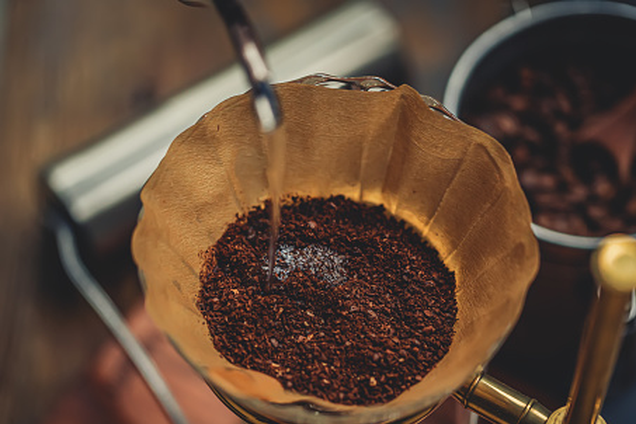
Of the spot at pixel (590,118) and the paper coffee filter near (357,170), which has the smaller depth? The paper coffee filter near (357,170)
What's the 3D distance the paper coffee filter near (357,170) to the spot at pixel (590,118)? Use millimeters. About 143 mm
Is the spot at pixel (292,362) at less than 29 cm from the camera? No
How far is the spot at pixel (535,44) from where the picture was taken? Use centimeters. About 52.7 cm
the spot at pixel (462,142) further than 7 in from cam Yes
